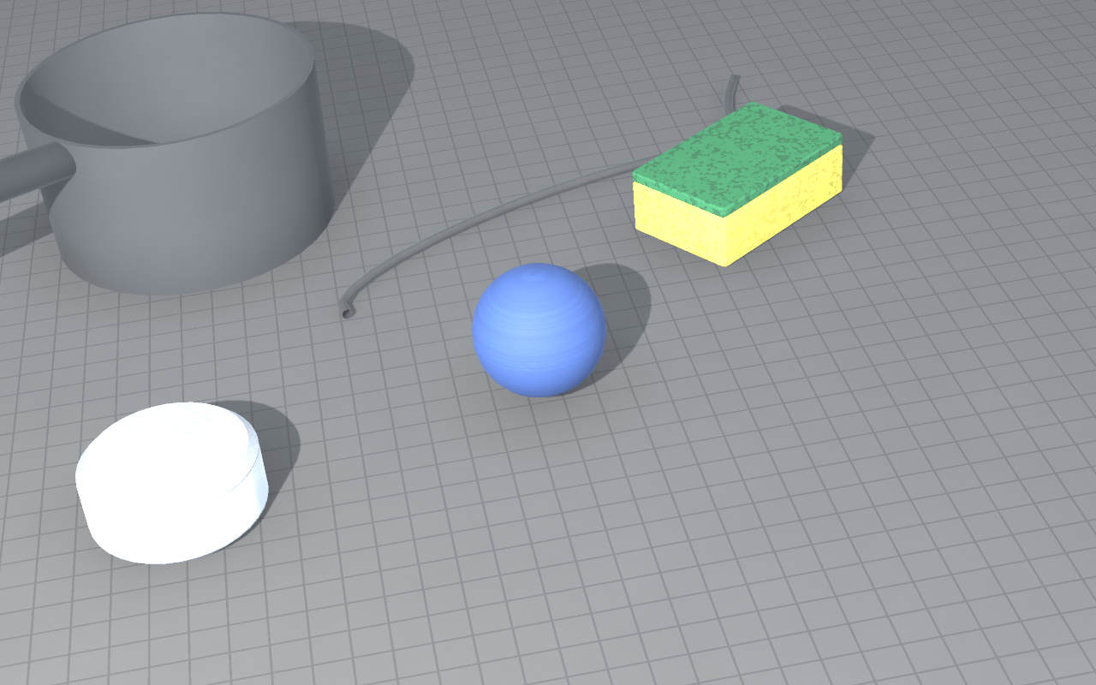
<question>If I'm looking through this camera, how far away is the can at 172,483 in mm? A rough figure will do. Write numbers in words.</question>
<answer>eight hundred twenty-one millimetres</answer>
<question>Tell me the distance from the camera to the ball at 539,330. Answer in mm. A rough figure will do. Write numbers in words.</question>
<answer>eight hundred sixty-seven millimetres</answer>
<question>Tell me the distance from the viewpoint to the sponge at 737,182. Answer in mm. A rough figure will do. Write numbers in words.</question>
<answer>nine hundred ninety-three millimetres</answer>
<question>Estimate the camera's range to the pot at 185,187. Answer in mm. A rough figure will do. Write numbers in words.</question>
<answer>nine hundred seventy-nine millimetres</answer>
<question>Please determine how far apart the pot at 185,187 and the sponge at 737,182 are. Answer in mm. A rough figure will do. Write numbers in words.</question>
<answer>two hundred ninety-nine millimetres</answer>
<question>Tell me the distance from the camera to the point at 759,533. Answer in mm. A rough figure will do. Write numbers in words.</question>
<answer>eight hundred fourteen millimetres</answer>
<question>Depth to the point at 924,519, please. Answer in mm. A rough figure will do. Write numbers in words.</question>
<answer>eight hundred thirteen millimetres</answer>
<question>How far back from the lens is the point at 693,491 in mm? A rough figure will do. Write numbers in words.</question>
<answer>eight hundred forty-one millimetres</answer>
